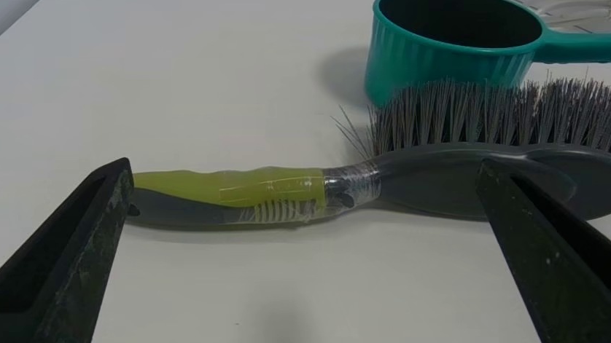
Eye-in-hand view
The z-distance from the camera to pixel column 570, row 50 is 29 centimetres.
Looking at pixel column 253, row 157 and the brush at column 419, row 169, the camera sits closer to the brush at column 419, row 169.
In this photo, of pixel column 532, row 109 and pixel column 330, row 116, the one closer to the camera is pixel column 532, row 109.
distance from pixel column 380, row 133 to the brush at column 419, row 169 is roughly 4 centimetres
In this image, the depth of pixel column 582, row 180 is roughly 23 centimetres.
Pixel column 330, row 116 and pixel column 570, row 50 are 15 centimetres apart.
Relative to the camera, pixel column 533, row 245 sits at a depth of 10 centimetres.
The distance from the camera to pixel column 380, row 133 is 27 centimetres.
